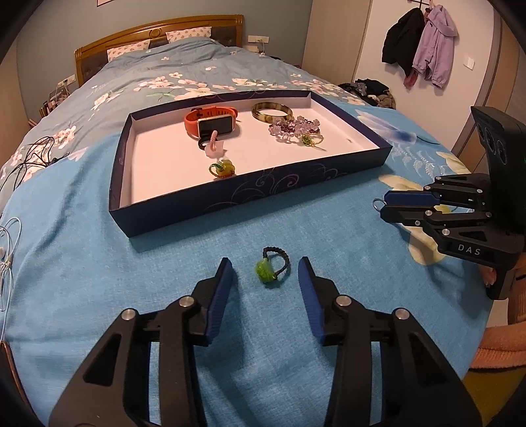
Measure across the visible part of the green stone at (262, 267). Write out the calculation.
Physical size ≈ 1.4 cm
Opposite edges: (259, 260), (269, 281)
Size in pixels = √((269 − 259)² + (281 − 260)²) = 23 px
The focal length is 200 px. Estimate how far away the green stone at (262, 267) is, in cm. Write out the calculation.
Distance from the camera = focal length × physical size ÷ size in pixels = 200 × 1.4 ÷ 23 = 12.2 cm
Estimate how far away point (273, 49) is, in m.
1.856
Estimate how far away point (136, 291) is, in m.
0.107
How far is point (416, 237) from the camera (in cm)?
16.2
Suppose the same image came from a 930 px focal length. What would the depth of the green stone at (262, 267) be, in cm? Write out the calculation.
Distance from the camera = focal length × physical size ÷ size in pixels = 930 × 1.4 ÷ 23 = 56.6 cm
